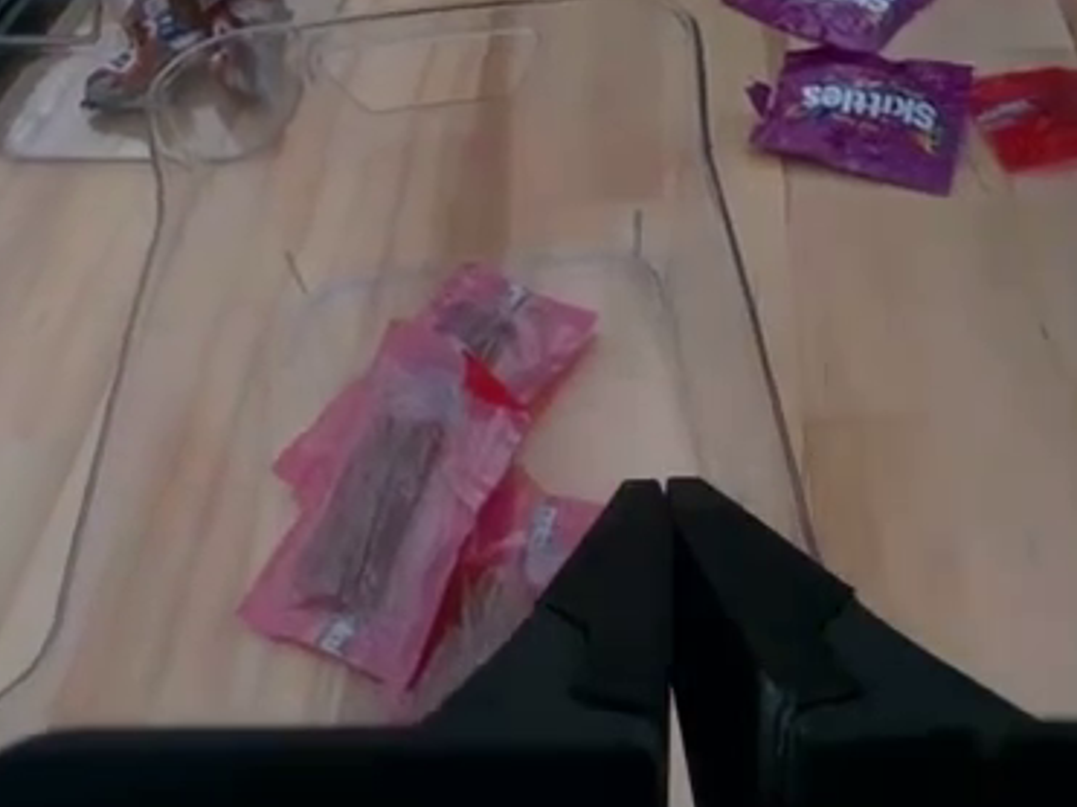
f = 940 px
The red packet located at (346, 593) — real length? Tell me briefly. It's about 0.112 m long.
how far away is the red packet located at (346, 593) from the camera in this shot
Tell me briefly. I'd estimate 0.291 m.
